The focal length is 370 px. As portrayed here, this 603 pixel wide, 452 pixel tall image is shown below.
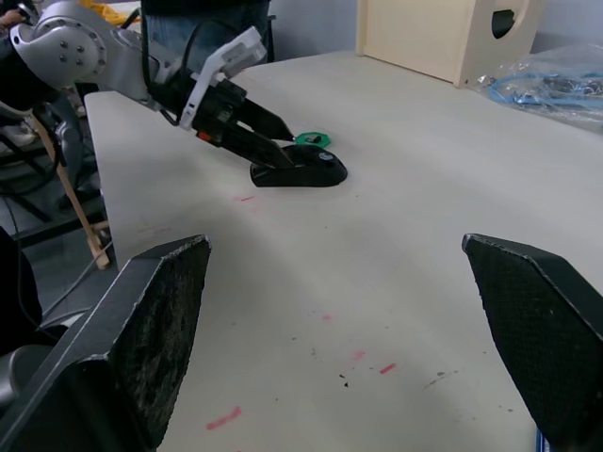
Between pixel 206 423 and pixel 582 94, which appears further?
pixel 582 94

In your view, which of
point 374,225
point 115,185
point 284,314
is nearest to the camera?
point 284,314

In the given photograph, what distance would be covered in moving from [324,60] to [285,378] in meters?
0.784

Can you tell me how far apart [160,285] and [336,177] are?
335 mm

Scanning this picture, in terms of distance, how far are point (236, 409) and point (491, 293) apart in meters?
0.172

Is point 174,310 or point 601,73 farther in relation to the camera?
point 601,73

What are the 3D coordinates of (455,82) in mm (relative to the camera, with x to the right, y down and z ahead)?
(273, -245, 645)

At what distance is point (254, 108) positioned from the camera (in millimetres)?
408

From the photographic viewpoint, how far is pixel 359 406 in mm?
207

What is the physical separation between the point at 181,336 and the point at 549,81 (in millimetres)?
672

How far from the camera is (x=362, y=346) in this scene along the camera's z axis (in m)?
0.239

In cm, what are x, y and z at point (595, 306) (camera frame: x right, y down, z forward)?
(5.1, 1.5, 6.3)

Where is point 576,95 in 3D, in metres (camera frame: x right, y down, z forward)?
(0.400, -0.183, 0.528)

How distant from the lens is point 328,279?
11.26 inches

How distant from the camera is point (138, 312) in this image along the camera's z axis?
0.062 metres

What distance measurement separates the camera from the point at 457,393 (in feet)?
0.686

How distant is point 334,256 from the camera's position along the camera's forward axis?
306mm

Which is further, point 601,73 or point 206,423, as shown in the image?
point 601,73

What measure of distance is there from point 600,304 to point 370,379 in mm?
176

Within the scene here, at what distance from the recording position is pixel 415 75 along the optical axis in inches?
28.19

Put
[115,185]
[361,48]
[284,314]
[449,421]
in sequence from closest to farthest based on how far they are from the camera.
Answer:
[449,421] → [284,314] → [115,185] → [361,48]

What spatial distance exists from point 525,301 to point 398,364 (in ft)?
0.549

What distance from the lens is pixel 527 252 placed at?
3.06 inches
